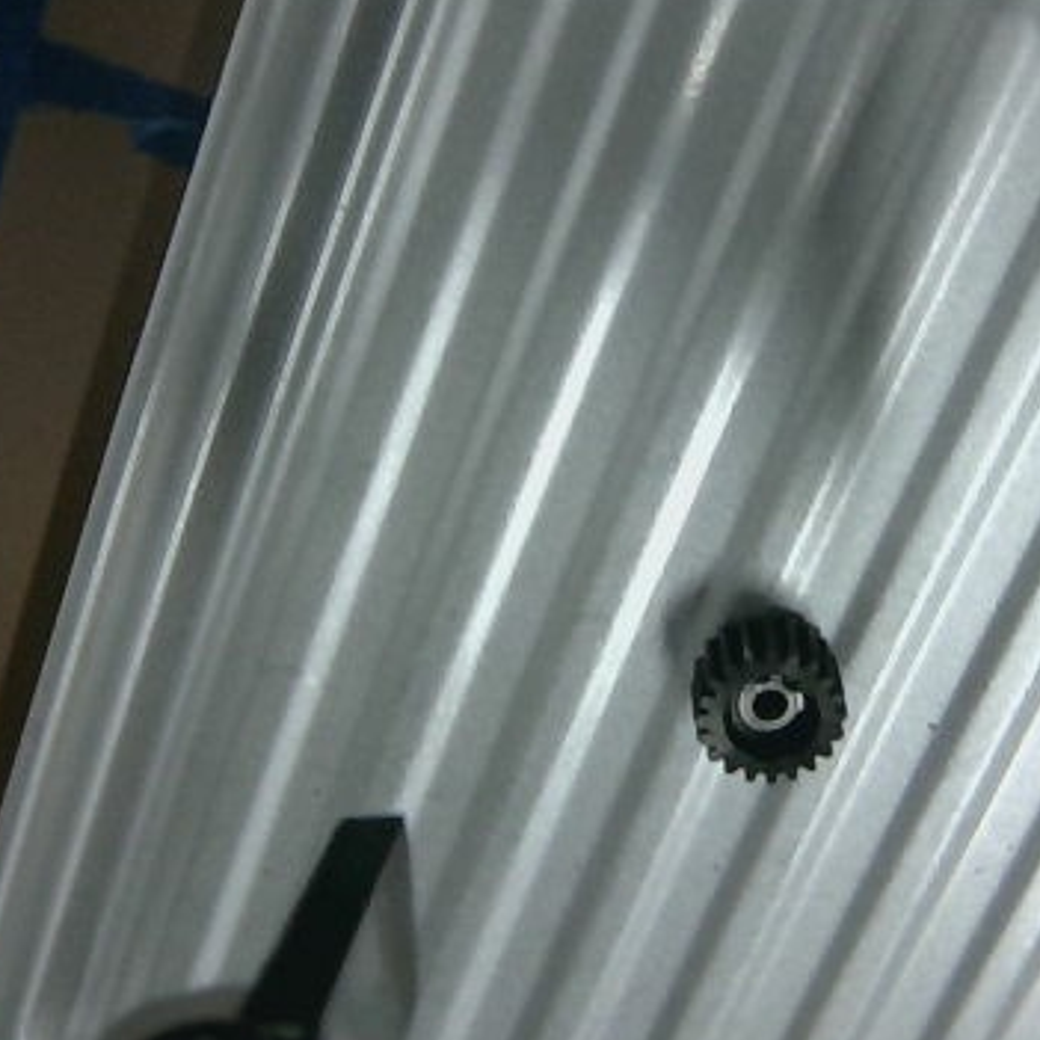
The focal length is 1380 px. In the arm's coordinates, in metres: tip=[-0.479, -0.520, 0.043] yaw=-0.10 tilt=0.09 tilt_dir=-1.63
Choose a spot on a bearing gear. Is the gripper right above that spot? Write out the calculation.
Bearing gear: at (768, 688)
Going straight down, the gripper lands at: (755, 719)
Error right in the picture ≈ 0.003 m
Error up in the picture ≈ 0.004 m
Picture right, in the arm's axes = (cos(yaw), sin(yaw)) = (cos(-0.10), sin(-0.10)) = (0.995, -0.100)
Picture up, in the arm's axes = (-sin(yaw), cos(yaw)) = (0.100, 0.995)
Move = error right * picture right + error up * picture up = 0.003 * (0.995, -0.100) + 0.004 * (0.100, 0.995) = (0.003, 0.004) m
Target = tip + move = (-0.479, -0.520) + (0.003, 0.004) = (-0.476, -0.516) m
Distance to move = sqrt(0.003^2 + 0.004^2) = 0.005 m
Lined up (within 0.02 m)? 0.005 < 0.02, so yes
